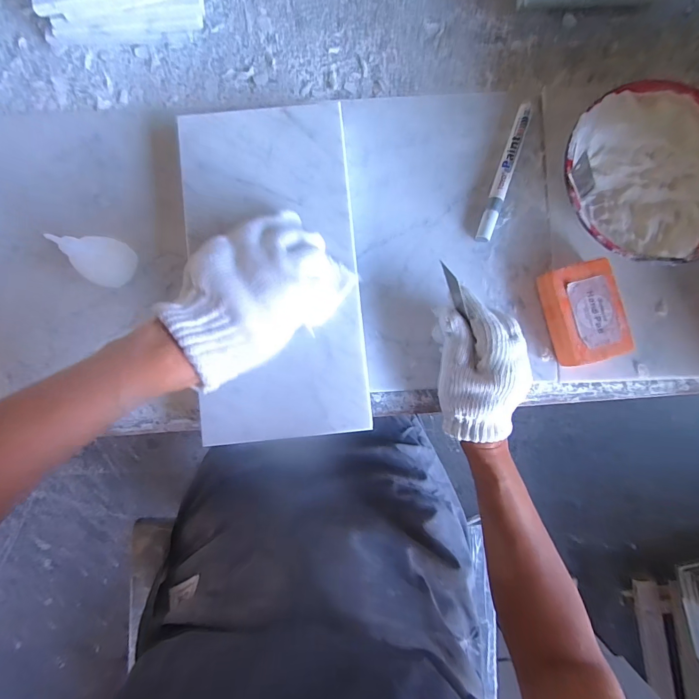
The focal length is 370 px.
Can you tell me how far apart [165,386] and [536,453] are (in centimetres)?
120.0

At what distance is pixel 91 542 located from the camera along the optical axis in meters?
1.182

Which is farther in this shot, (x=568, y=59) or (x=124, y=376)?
(x=568, y=59)

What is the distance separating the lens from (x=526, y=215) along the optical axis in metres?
0.384

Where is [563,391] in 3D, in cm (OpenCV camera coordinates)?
(22.3, 4.3, 39.0)

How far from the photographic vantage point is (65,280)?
385 mm

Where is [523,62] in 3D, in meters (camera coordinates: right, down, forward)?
(0.187, -0.310, 0.404)

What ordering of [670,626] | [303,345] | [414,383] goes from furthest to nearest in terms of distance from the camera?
[670,626] > [414,383] > [303,345]

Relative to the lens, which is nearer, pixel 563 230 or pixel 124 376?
pixel 124 376

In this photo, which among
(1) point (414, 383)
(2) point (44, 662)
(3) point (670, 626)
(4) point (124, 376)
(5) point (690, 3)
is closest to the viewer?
(4) point (124, 376)

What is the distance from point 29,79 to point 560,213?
22.81 inches

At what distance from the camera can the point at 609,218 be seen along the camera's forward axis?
1.132 feet

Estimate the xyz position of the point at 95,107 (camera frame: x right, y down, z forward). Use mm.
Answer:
(-270, -256, 397)

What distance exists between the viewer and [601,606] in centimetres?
107.5

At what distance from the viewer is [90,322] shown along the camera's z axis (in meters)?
0.384

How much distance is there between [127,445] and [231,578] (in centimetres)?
103.3

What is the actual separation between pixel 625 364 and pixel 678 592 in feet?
3.654

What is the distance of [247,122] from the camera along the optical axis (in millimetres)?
347

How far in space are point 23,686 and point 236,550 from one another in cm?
143.9

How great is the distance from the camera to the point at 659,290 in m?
0.378

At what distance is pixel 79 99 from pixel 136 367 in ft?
1.188

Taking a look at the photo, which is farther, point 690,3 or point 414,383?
point 690,3

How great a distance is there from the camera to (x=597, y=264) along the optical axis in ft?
1.153
